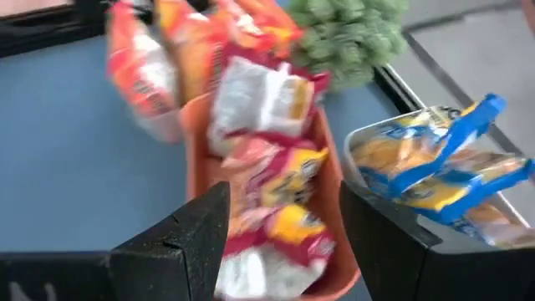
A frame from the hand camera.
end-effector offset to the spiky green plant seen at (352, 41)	8.2cm right; 6.2cm up; 21.9cm forward
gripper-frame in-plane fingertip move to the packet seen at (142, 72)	13.3cm left; 3.3cm up
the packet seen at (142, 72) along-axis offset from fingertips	18.1cm
